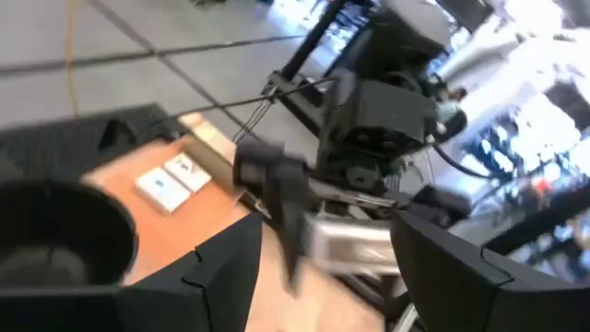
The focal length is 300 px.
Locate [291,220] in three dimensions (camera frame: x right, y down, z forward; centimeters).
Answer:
(-0.4, 3.5, 20.3)

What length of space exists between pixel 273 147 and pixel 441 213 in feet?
0.456

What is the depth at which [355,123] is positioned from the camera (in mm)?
197

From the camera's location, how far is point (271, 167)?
0.210 meters

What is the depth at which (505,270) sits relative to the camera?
0.062 m

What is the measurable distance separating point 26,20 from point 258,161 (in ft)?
8.317

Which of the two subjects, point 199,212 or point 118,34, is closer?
point 199,212

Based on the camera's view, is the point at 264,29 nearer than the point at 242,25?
No

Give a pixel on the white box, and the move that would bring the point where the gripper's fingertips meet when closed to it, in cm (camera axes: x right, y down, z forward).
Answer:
(355, 244), offset (2.7, 2.9, 7.9)

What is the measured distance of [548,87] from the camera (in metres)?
3.781

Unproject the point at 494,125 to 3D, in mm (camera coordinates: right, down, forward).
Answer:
(2775, -607, 4166)

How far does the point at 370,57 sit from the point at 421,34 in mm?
39

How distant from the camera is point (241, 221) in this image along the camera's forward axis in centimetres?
9.6

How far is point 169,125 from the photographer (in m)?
0.725

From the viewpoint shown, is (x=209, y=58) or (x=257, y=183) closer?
(x=257, y=183)

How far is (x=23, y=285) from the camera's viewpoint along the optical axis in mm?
377

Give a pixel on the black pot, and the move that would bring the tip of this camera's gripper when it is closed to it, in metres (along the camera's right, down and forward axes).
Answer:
(55, 242), offset (-0.352, 0.084, 0.307)

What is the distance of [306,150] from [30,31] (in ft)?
7.226

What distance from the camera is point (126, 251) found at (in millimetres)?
378
